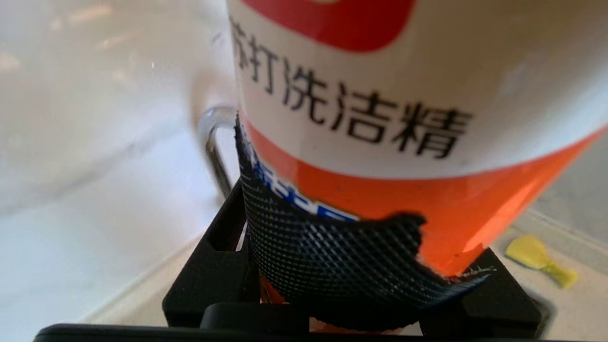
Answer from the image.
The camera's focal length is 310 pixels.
> Would you say the spot at 58,280 is behind the spot at 520,228, depth-wise, from the camera's view?
Nope
> Is the spot at 124,18 less than 20in away from where the picture was taken?
Yep
> From the camera, how far is the spot at 123,292?
20in
> Would you say the spot at 86,228 or the spot at 575,281 is farther from the camera?
The spot at 575,281
> Need depth of the spot at 161,120 from the camera.
17in
> How far is the spot at 123,292 located from the spot at 161,120?
12in
